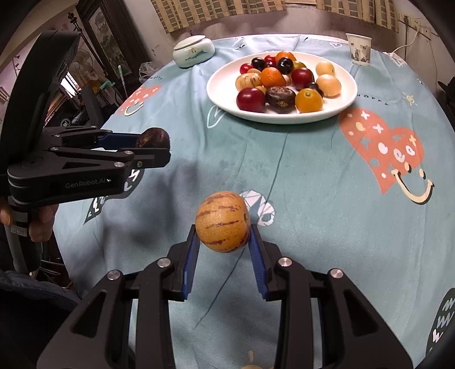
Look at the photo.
**Question:** If a scanner swept across the photo starting from its right edge, which would it reach first, the small tan round fruit @ column 329, row 83 or the tan striped melon-like fruit @ column 223, row 223?
**Answer:** the small tan round fruit

**Question:** Would the claim 'the tan striped melon-like fruit @ column 223, row 223 sits to the left of the small tan round fruit @ column 329, row 83 from the camera's view' be accurate?
**Answer:** yes

**Question:** Viewed upside down, would the small tan round fruit @ column 329, row 83 look lower in the photo than the tan striped melon-like fruit @ column 223, row 223?
**Answer:** yes

